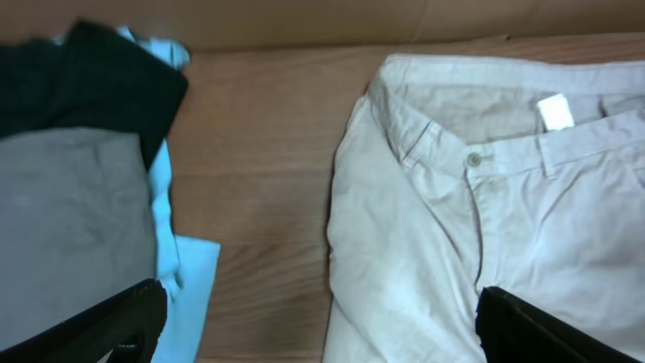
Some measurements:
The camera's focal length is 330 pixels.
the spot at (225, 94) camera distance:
42.7 cm
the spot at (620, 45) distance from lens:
43.6 cm
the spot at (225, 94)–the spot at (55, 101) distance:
18.6 cm
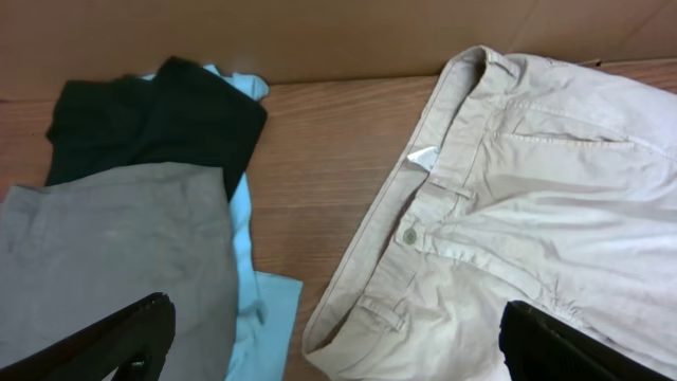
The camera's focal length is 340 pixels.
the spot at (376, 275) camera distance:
38.8 cm
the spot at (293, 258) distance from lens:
40.6 cm
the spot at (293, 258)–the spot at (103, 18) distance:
31.5 cm
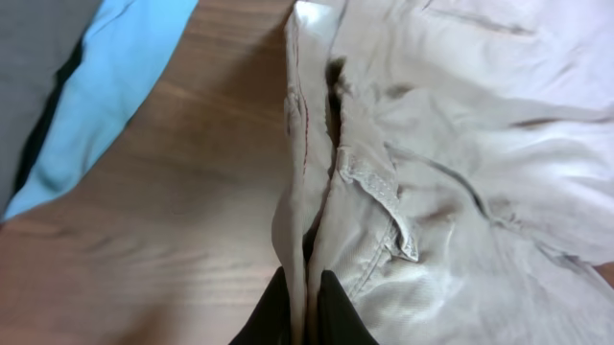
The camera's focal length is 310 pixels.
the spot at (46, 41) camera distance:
22.5 cm
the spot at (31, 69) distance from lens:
22.5 cm
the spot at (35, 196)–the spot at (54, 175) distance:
2.5 cm
